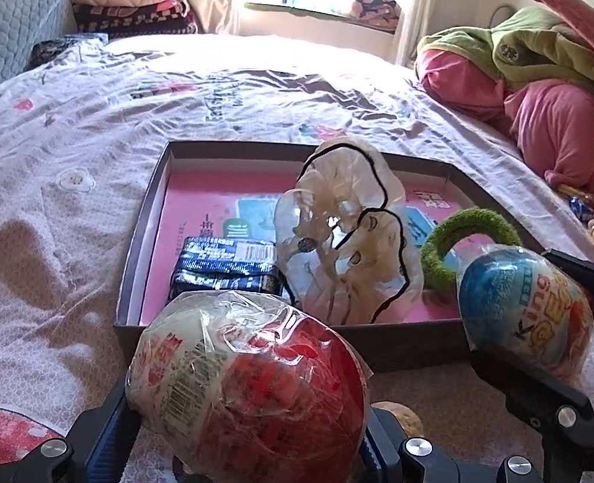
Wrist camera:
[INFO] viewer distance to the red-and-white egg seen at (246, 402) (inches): 2.7
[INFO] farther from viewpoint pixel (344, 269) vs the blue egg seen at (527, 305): pixel (344, 269)
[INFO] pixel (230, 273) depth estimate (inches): 6.7
